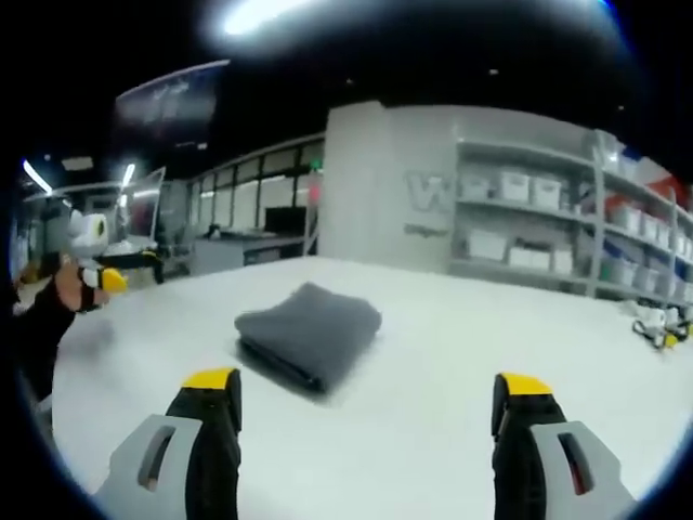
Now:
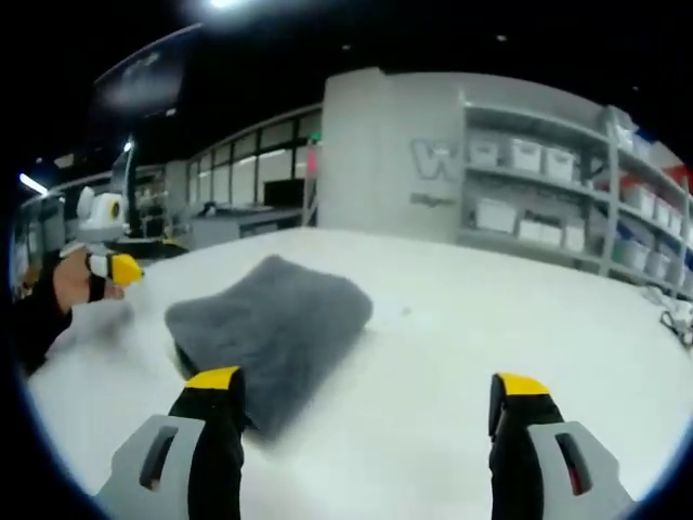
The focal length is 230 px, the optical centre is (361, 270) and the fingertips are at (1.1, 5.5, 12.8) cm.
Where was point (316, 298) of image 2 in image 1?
[340, 314]
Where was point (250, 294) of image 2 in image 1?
[292, 311]
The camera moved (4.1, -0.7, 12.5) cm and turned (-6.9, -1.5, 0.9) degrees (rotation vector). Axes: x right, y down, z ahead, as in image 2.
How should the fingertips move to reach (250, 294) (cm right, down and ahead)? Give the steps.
In image 1: (292, 311)
Lens distortion: too large to triangulate
Depth ~ 21.4 cm
Right of the camera ~ -11.3 cm
Down from the camera ~ 2.4 cm
From the fingertips = (right, down, depth) - fingertips = (-11.3, 2.4, 21.4) - (1.1, 5.5, 12.8) = (-12.4, -3.1, 8.6) cm
If I closed now, would that point be between the fingertips? no
